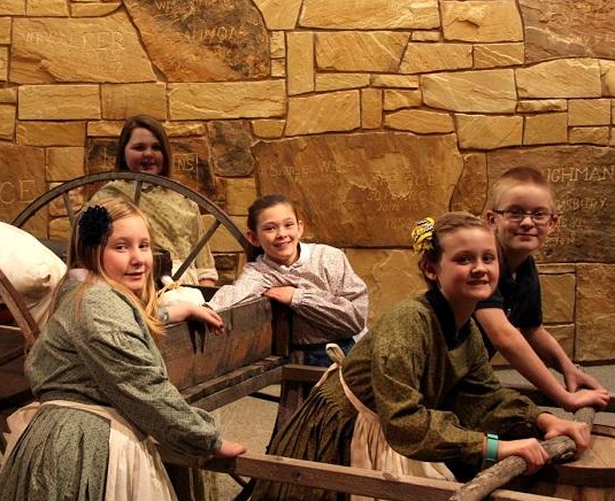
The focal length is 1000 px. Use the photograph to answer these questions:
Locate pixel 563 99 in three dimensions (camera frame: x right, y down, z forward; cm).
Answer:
(112, -66, 440)

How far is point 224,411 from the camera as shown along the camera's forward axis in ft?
13.1

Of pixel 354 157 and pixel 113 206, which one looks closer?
pixel 113 206

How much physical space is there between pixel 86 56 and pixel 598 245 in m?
2.41

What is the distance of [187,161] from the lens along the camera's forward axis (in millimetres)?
4448

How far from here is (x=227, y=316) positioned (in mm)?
2371

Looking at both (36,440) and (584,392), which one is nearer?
(36,440)

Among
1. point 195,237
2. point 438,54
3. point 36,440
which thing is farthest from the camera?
point 438,54

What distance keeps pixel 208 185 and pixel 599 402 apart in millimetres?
2576

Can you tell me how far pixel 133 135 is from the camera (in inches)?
126

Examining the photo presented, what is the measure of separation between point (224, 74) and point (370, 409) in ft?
8.78

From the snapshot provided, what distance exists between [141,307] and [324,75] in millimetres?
2615

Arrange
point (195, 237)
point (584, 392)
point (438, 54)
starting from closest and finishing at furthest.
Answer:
point (584, 392) < point (195, 237) < point (438, 54)

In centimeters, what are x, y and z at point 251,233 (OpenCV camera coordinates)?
(-16, -5, 280)

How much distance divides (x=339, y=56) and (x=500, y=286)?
224 cm

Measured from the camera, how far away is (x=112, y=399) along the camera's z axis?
1863 mm

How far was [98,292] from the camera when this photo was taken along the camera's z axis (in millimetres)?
1877

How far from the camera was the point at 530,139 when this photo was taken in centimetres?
442

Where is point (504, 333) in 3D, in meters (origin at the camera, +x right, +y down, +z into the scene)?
(0.42, 0.18, 2.15)

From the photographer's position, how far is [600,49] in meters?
4.41

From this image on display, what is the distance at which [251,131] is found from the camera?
4431 mm

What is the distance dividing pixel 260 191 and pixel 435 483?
2.90 meters
